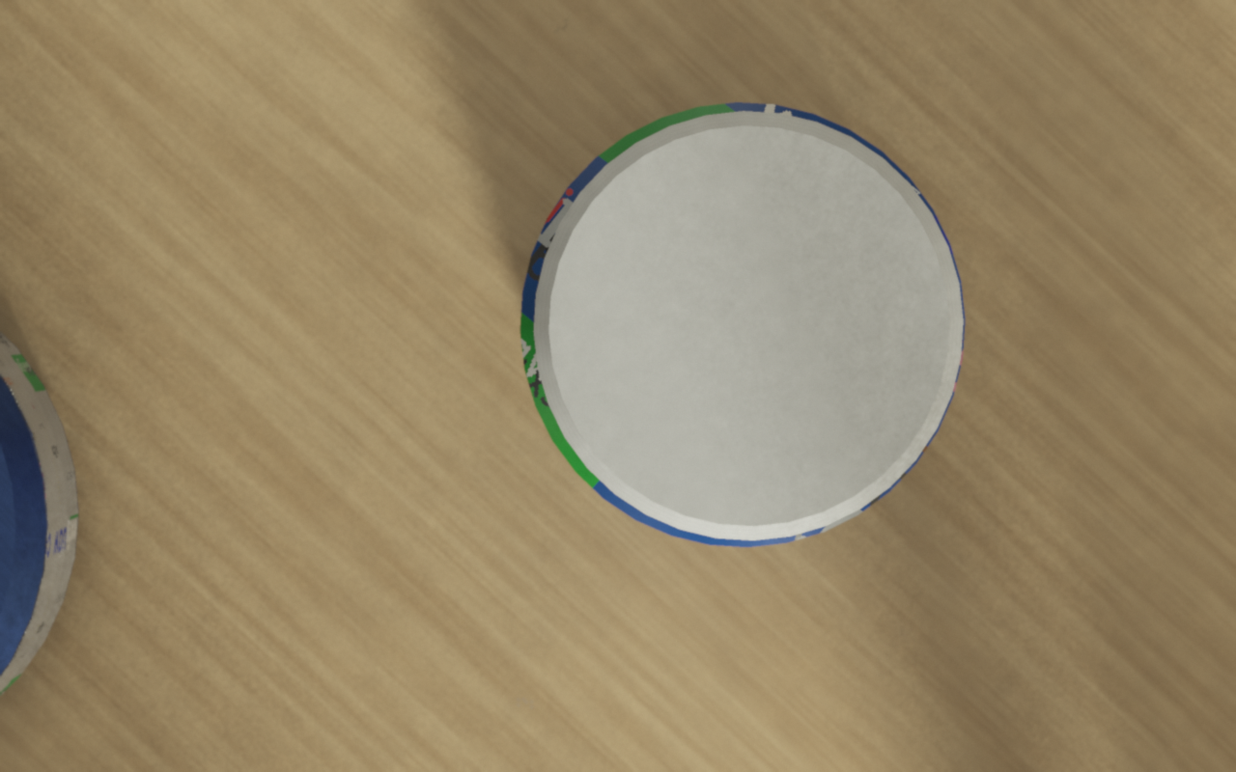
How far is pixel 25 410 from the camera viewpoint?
45.7 cm

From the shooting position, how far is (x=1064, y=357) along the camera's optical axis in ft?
1.588

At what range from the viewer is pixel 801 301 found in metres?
0.372

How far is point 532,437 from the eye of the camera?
484 millimetres

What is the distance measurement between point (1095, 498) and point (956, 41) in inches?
3.16

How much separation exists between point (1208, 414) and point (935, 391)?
0.415ft

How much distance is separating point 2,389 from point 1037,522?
0.172 m

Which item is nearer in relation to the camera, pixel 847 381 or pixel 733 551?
pixel 847 381

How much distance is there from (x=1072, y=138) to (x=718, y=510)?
5.50 inches

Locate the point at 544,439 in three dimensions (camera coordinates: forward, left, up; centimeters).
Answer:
(48.4, 1.2, -0.9)

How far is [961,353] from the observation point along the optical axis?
39.2cm

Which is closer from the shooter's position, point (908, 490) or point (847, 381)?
point (847, 381)

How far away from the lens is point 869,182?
0.371 metres

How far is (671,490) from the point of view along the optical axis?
37.2 cm

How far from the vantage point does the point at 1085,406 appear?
0.484 meters

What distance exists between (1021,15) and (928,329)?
0.126 m

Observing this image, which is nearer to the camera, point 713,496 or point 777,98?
point 713,496

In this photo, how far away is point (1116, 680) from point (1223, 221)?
7.9 cm

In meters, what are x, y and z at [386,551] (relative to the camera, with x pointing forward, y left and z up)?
(0.485, 0.039, -0.028)

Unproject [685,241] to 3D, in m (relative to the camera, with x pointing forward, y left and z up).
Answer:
(0.371, -0.009, 0.019)

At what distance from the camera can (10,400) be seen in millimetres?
453
